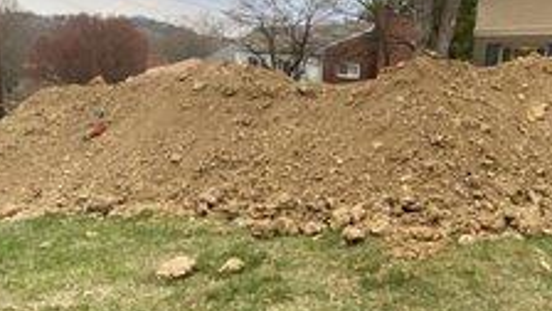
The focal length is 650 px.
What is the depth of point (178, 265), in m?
4.875
